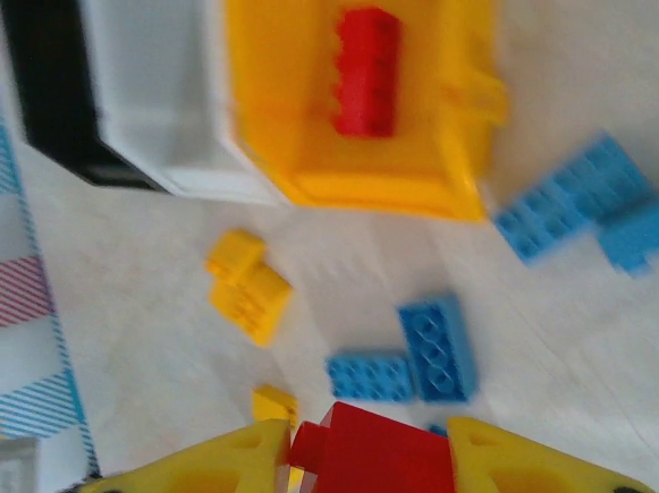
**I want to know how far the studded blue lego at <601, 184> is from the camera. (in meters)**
About 0.20 m.

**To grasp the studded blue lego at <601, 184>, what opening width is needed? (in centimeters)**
About 3 cm.

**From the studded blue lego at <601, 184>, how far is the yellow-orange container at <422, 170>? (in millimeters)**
About 80 mm.

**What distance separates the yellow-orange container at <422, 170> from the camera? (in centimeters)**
About 22 cm.

